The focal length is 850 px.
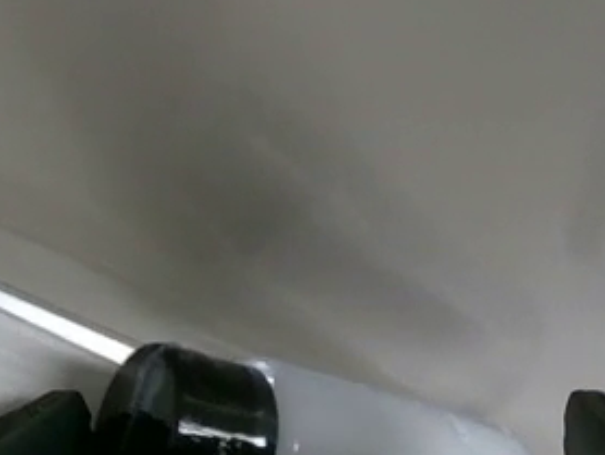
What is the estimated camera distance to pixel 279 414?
0.468 feet

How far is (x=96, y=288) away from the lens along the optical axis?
0.158 metres

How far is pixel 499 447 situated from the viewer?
17.5 centimetres

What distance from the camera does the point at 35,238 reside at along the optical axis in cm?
15.2

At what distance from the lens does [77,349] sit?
152 mm

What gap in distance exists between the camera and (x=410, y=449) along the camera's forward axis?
0.517ft
